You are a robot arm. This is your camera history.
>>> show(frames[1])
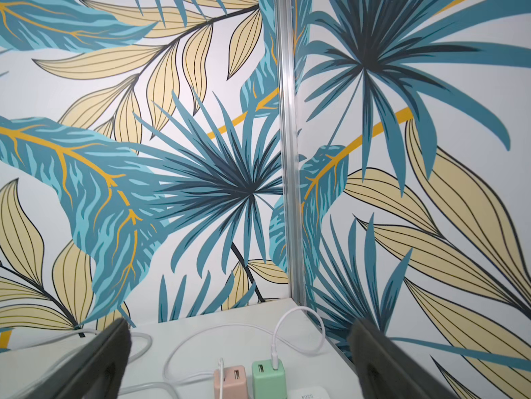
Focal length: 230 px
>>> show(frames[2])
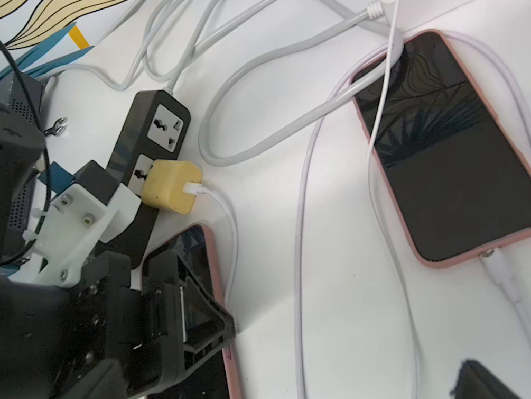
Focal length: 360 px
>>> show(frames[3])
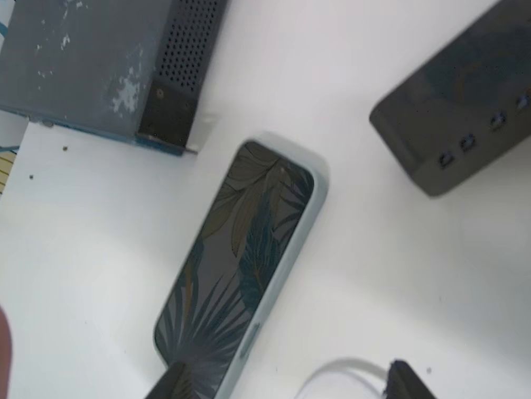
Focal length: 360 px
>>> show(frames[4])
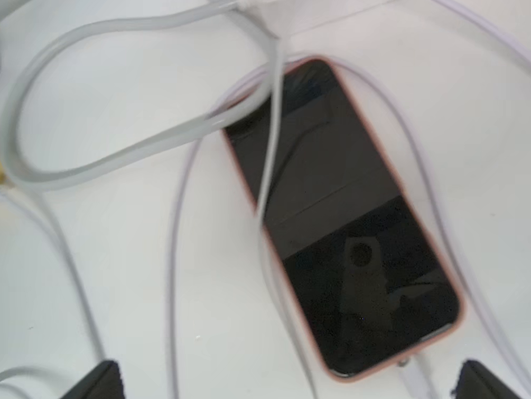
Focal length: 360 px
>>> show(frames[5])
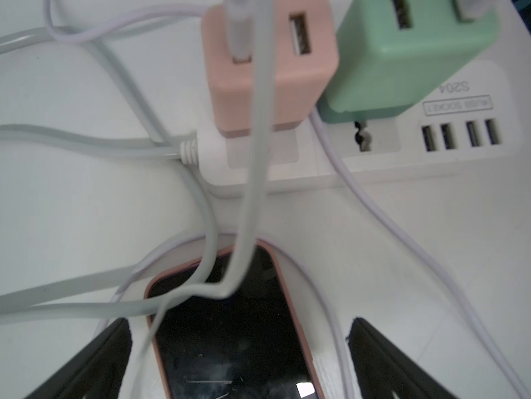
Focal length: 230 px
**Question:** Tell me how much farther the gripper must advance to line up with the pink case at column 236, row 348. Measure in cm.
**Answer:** 1.0 cm.

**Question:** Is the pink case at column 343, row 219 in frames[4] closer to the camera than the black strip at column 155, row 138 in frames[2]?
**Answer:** Yes.

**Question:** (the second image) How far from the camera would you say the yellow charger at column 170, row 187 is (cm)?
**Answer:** 30.7 cm.

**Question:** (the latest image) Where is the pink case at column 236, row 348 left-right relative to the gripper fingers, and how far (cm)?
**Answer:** 0.2 cm left.

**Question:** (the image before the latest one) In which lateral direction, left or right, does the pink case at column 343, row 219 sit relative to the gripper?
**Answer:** Right.

